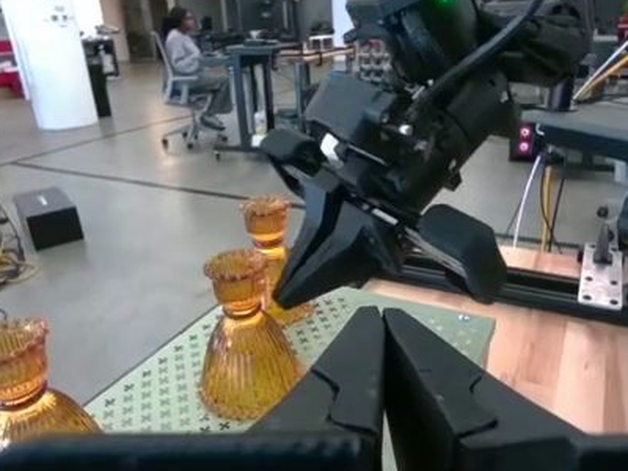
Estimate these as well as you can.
**Question:** How far away does the spot at pixel (162,280) sit from the point where this was shot? I need it in cm.
**Answer:** I'd say 261cm.

**Question:** depth of the spot at pixel (116,198)
I need it in cm.
**Answer:** Its depth is about 378cm.

**Question:** Are the camera and the spot at pixel (559,316) separated by more than 30cm?
**Answer:** yes

**Question:** The spot at pixel (32,21) — depth? I need it in cm.
**Answer:** Depth: 489cm.

**Question:** Tell me the distance between the spot at pixel (602,288) and the spot at pixel (116,198). I need it in cm.
**Answer:** I get 364cm.

**Question:** The spot at pixel (237,223) is it farther from camera than the spot at pixel (602,288)?
**Answer:** yes

**Question:** How far away does the spot at pixel (485,272) sit from the point where this was shot? I need it in cm.
**Answer:** 27cm or so.

